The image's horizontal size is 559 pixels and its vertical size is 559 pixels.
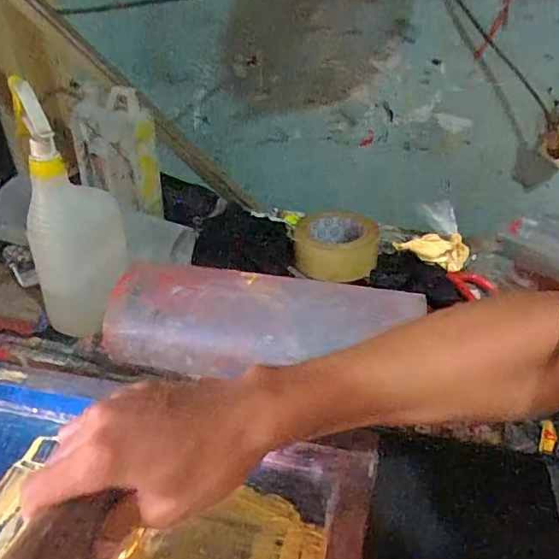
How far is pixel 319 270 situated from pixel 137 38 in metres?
0.449

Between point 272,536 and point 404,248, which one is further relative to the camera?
point 404,248

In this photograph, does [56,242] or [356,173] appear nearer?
[56,242]

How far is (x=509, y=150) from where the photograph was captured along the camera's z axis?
3.344 feet

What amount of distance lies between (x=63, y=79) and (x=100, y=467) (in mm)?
686

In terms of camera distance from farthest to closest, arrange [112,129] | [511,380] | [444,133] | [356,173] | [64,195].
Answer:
[356,173], [444,133], [112,129], [64,195], [511,380]

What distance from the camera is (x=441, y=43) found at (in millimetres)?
827

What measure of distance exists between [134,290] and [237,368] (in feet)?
0.419

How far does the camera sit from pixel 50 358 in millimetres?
588

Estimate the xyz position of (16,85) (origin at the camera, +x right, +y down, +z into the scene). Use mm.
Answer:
(-249, -185, 490)

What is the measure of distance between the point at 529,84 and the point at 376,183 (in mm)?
379

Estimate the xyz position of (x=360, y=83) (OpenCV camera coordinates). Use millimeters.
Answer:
(151, -366, 944)

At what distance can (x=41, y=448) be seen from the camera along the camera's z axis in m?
0.464

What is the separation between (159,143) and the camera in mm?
865

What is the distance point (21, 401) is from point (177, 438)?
0.973 feet

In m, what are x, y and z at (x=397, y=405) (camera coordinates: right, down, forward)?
(0.072, 0.077, 0.312)

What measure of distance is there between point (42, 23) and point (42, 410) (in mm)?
541

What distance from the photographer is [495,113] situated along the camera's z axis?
36.36 inches

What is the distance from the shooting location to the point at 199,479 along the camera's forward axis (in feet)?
0.886

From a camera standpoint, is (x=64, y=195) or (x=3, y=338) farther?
(x=3, y=338)

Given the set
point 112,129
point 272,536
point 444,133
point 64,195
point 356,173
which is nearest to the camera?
point 272,536

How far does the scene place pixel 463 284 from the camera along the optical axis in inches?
25.86

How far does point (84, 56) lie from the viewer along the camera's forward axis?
0.737 m
